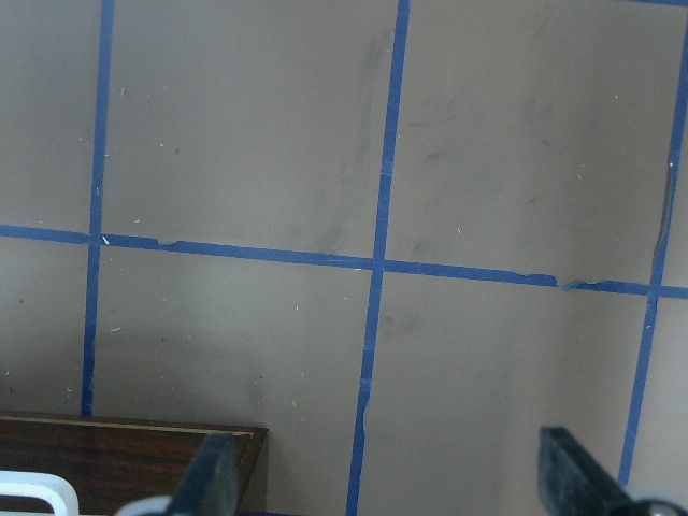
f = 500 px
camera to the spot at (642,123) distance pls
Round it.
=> 41 centimetres
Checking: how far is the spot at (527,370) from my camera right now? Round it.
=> 43 centimetres
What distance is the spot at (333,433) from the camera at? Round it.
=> 44 centimetres
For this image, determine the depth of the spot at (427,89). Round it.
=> 41 centimetres
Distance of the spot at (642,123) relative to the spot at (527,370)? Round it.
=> 23 centimetres
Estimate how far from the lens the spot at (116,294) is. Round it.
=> 43 centimetres
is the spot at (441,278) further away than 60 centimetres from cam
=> nope
